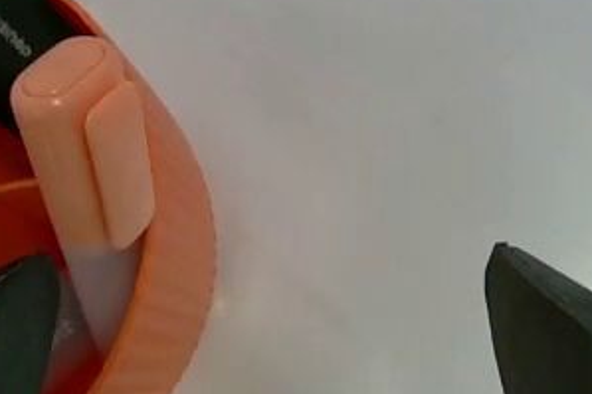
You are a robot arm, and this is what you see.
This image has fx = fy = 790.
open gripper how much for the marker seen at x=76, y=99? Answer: 2.2 cm
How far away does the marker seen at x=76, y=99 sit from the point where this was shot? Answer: 14.3 cm
